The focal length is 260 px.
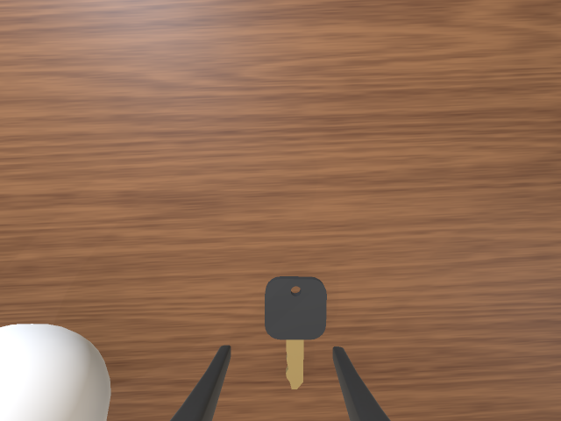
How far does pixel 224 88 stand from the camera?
0.100 meters

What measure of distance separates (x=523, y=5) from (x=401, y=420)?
173mm

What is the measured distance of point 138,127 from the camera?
0.101 metres

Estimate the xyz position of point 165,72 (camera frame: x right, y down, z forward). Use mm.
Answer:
(-44, -53, 100)

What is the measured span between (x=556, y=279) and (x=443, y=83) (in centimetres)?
9.2

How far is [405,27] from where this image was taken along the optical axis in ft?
0.328

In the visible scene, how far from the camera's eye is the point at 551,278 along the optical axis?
0.347ft

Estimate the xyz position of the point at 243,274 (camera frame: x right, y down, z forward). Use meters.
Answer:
(-0.015, 0.026, 0.104)

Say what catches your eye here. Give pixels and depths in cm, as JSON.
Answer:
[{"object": "key", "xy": [295, 317], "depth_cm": 10.2}]

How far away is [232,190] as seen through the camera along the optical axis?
0.102 meters

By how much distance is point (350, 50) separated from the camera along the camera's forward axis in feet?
0.329

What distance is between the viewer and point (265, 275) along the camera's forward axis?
104mm

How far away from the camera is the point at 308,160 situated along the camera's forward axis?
10.2 centimetres
